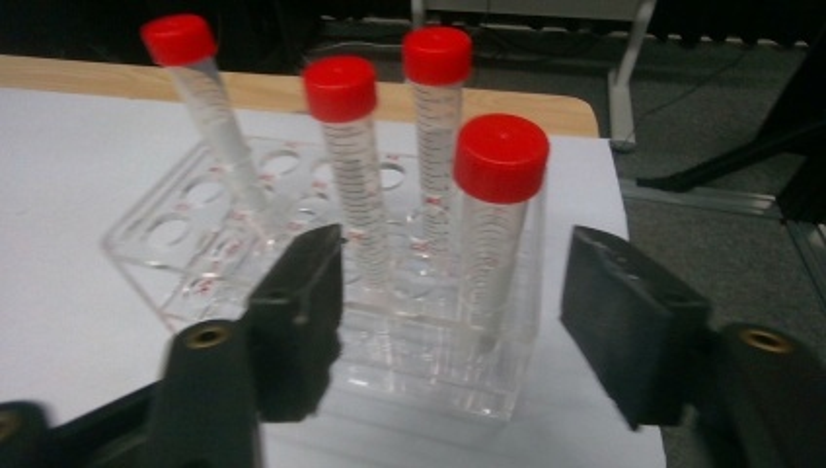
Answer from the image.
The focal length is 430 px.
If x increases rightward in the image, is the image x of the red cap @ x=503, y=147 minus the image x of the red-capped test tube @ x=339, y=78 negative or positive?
Positive.
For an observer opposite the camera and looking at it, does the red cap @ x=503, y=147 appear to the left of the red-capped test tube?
Yes.
